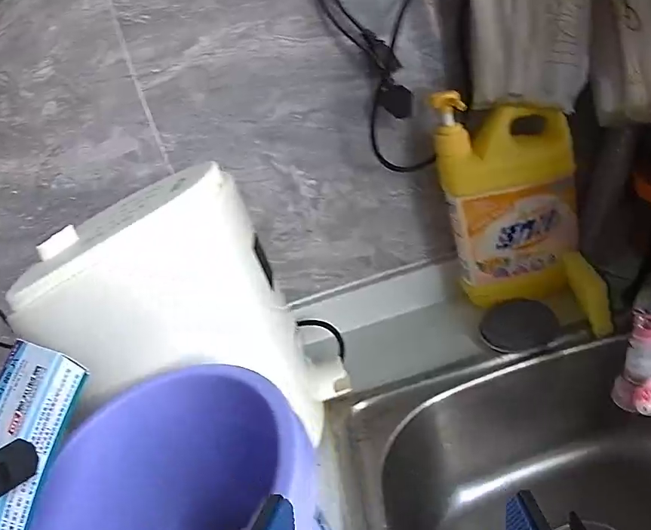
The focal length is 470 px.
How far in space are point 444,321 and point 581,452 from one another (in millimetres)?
221

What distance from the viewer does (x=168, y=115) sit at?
45.4 centimetres

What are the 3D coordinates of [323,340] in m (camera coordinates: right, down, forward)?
(-0.002, 0.079, 0.485)

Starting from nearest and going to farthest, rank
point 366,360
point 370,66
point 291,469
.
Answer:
point 291,469 < point 370,66 < point 366,360

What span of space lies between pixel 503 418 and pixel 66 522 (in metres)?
0.402

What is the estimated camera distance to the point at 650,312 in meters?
0.274

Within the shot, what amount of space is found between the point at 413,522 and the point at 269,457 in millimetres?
193

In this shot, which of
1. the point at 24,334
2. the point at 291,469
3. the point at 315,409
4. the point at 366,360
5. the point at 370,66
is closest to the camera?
the point at 291,469

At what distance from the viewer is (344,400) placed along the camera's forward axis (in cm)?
43.1

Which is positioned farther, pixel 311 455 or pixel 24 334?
pixel 24 334

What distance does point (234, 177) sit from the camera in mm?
487

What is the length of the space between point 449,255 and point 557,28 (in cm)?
28.9

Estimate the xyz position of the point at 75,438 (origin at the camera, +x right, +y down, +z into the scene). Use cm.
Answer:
(-16.6, 9.9, 25.3)

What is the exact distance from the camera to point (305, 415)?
0.380 meters

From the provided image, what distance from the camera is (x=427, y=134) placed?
18.55 inches

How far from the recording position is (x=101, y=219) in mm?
379

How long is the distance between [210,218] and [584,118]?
1.311 ft

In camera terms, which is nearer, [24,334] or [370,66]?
[24,334]

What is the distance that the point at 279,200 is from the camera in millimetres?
500

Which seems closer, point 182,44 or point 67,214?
point 182,44

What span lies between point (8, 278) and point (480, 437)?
60.0cm

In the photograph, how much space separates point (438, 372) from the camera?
1.400 ft

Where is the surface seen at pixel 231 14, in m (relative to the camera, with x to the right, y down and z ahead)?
(-0.101, -0.259, 0.417)
